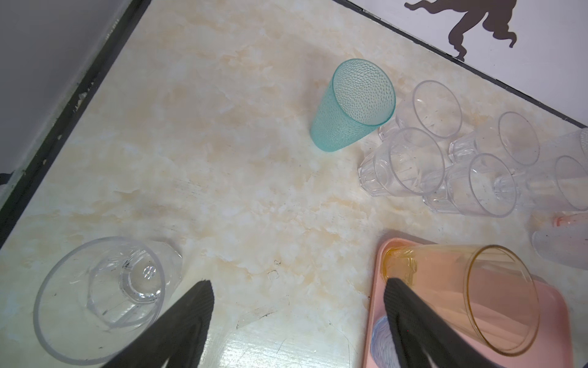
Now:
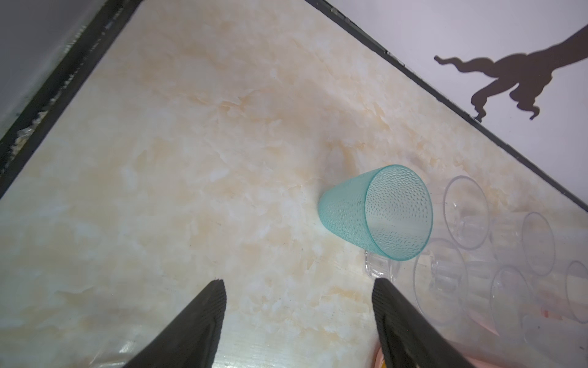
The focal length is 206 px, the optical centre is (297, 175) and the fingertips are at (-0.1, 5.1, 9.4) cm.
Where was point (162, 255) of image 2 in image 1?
[187, 167]
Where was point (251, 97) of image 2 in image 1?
[246, 51]
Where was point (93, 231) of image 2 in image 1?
[136, 149]
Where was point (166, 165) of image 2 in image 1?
[184, 102]
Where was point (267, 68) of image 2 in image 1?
[257, 28]
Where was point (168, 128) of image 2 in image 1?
[184, 76]
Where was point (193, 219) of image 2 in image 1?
[208, 141]
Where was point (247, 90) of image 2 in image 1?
[242, 45]
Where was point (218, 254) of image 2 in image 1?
[230, 167]
